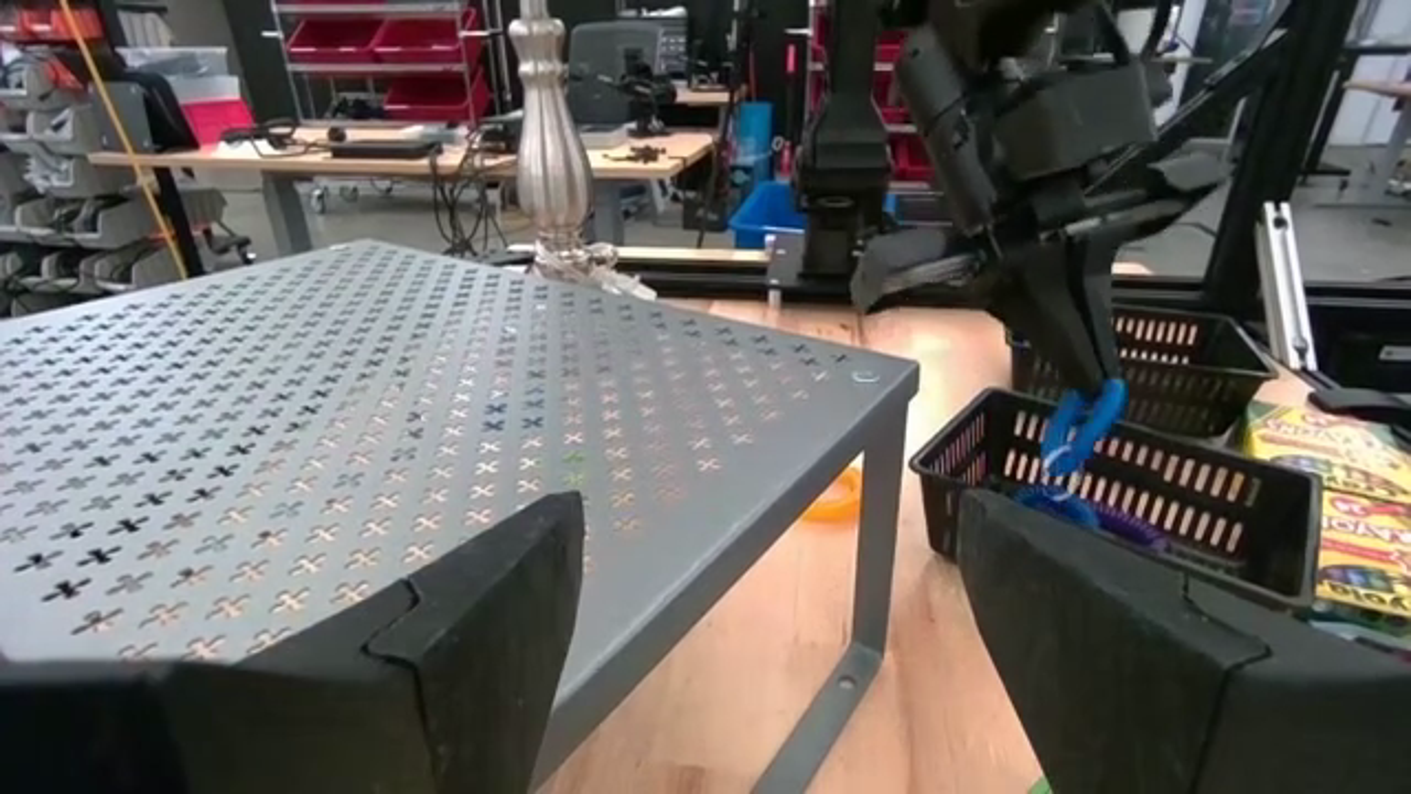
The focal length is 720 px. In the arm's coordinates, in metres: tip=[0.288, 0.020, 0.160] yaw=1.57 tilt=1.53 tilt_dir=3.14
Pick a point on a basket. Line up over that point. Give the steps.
Basket: at (1231, 506)
Going straight down, the gripper lands at: (776, 683)
Error right in the picture ≈ 0.240 m
Error up in the picture ≈ 0.206 m
Picture right, in the arm's axes = (cos(yaw), sin(yaw)) = (cos(1.57), sin(1.57)) = (0.001, 1.000)
Picture up, in the arm's axes = (-sin(yaw), cos(yaw)) = (-1.000, 0.001)
Move = error right × picture right + error up × picture up = 0.240 × (0.001, 1.000) + 0.206 × (-1.000, 0.001) = (-0.206, 0.240) m
Target = tip + move = (0.288, 0.020) + (-0.206, 0.240) = (0.082, 0.260) m
Length of the move = √((-0.206)² + 0.240²) = 0.316 m
Lined up already (within 0.02 m)? 0.316 ≥ 0.02, so no
